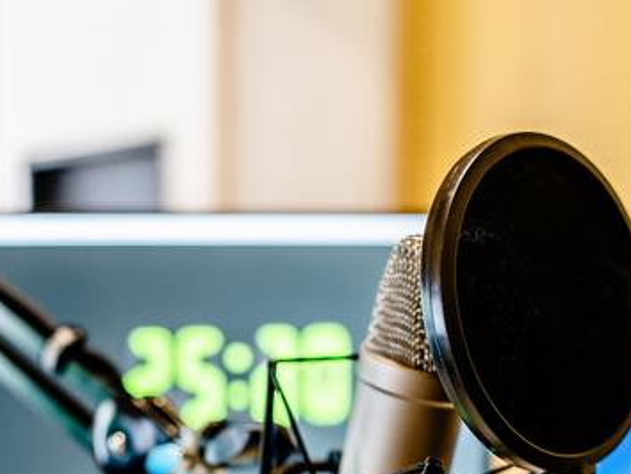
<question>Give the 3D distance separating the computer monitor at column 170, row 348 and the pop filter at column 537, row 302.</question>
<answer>0.905 metres.</answer>
